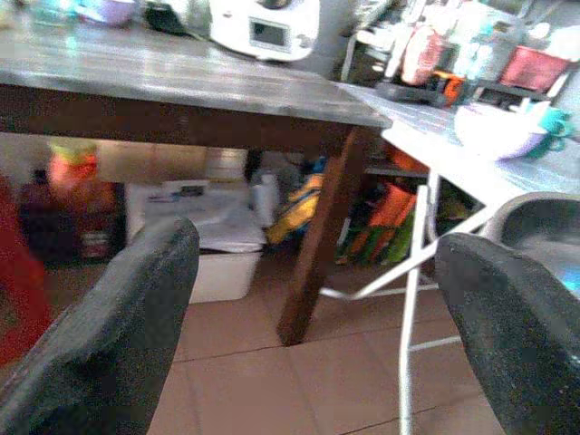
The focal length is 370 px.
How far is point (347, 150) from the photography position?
736 mm

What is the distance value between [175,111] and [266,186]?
2.231 feet

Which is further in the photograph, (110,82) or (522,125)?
(522,125)

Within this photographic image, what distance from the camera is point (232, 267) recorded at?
3.563 ft

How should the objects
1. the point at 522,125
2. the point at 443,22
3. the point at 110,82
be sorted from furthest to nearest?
1. the point at 443,22
2. the point at 522,125
3. the point at 110,82

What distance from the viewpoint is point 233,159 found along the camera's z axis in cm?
119.6

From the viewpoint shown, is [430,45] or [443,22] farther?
[443,22]

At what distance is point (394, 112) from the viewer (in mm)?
789

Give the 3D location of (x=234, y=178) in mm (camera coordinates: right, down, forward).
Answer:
(-196, -124, 1245)

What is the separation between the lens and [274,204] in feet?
4.04

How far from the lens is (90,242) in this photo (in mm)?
1152

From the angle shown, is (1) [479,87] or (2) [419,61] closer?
(2) [419,61]

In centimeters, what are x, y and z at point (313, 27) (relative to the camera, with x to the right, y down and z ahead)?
(5.4, -49.6, 97.1)

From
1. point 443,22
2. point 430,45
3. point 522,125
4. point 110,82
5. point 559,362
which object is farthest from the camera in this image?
point 443,22

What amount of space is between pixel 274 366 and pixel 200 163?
62.8cm

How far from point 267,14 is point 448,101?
53.1cm

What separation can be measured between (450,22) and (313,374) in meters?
1.11

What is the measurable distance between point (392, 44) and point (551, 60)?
0.60 meters

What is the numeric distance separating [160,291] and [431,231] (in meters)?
0.96

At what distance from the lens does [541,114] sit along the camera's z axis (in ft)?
2.15

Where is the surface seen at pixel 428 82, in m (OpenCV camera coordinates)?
(0.377, -0.372, 1.025)

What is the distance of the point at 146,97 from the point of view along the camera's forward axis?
1.707ft

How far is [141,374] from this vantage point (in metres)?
0.07
